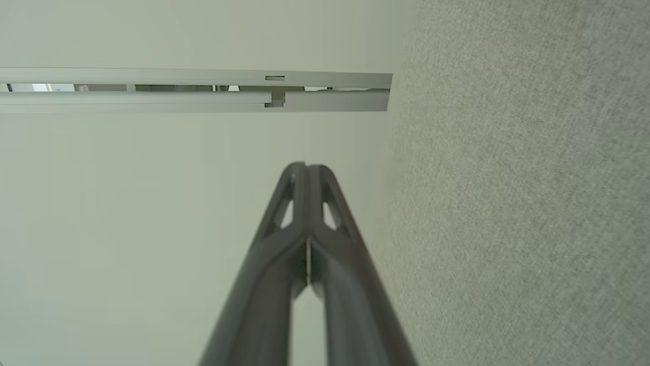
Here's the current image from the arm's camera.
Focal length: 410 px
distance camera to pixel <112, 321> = 0.913 metres
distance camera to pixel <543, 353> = 0.203 metres
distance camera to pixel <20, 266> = 0.783 metres
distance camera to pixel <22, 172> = 0.675 metres
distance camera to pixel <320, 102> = 0.712 metres
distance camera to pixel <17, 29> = 0.552 metres
